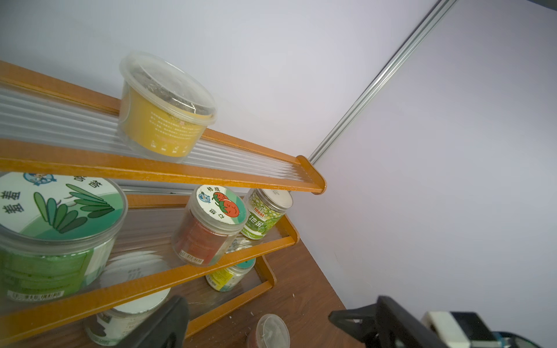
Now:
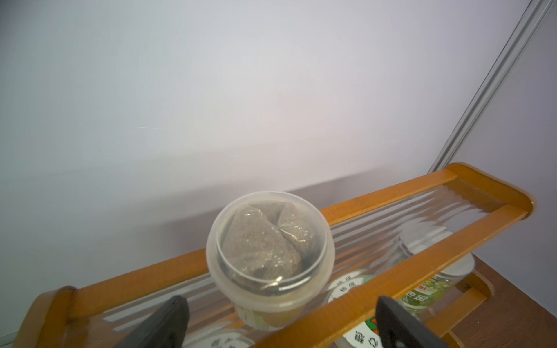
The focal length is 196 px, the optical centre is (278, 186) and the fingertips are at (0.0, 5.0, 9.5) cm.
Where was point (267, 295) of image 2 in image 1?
[160, 96]
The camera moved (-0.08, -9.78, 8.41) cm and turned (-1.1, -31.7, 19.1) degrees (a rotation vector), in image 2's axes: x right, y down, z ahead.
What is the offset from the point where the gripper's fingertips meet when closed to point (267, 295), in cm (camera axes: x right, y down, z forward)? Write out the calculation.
In image 1: (160, 96)
Lens distortion: small, but non-square pixels can throw off triangulation
Depth ≈ 9.6 cm
Right of the camera ≈ -0.6 cm
Down from the camera ≈ 5.0 cm
From the fingertips = (right, down, depth) - fingertips = (-0.6, 5.0, 9.6) - (0.0, 5.0, 9.5) = (-0.6, 0.0, 0.1) cm
Between the fingers? yes
